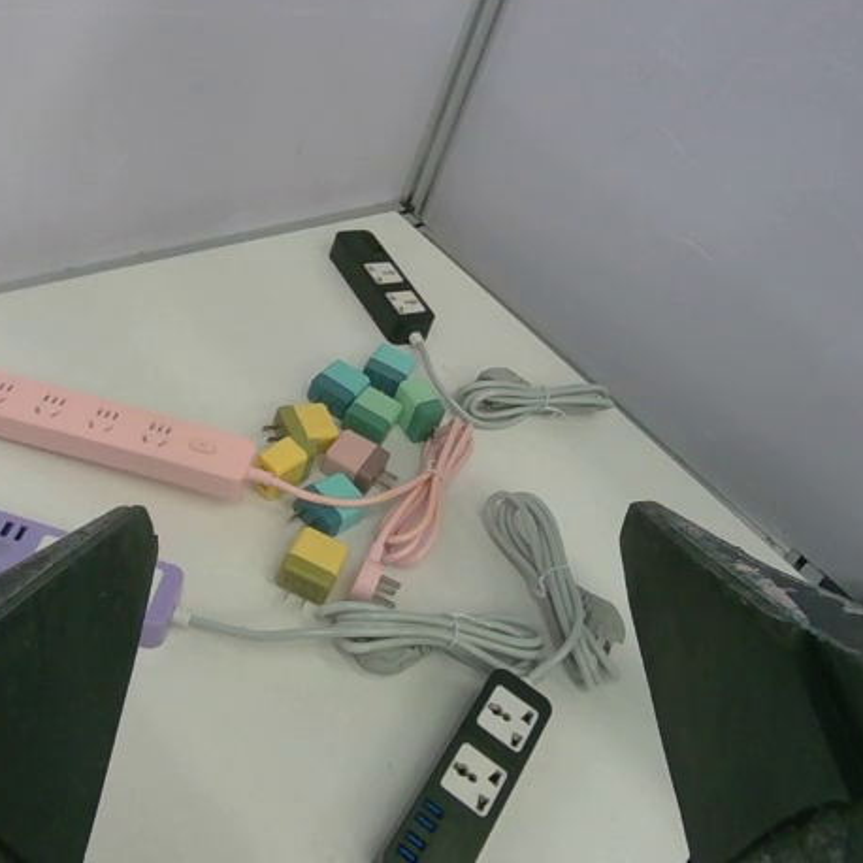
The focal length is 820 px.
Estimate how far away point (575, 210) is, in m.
0.946
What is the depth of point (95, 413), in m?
0.619
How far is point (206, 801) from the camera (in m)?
0.489
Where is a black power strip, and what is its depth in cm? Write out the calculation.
Pixel: (453, 811)
Edge pixels: (438, 763), (506, 804)
Span in pixels = √((506 − 438)² + (804 − 763)²) = 79 px
Real span ≈ 4.9 cm
Depth = focal length × real span ÷ span in pixels = 820 × 4.9 ÷ 79 = 50.9 cm
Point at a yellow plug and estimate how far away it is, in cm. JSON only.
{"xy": [287, 462], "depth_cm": 64.4}
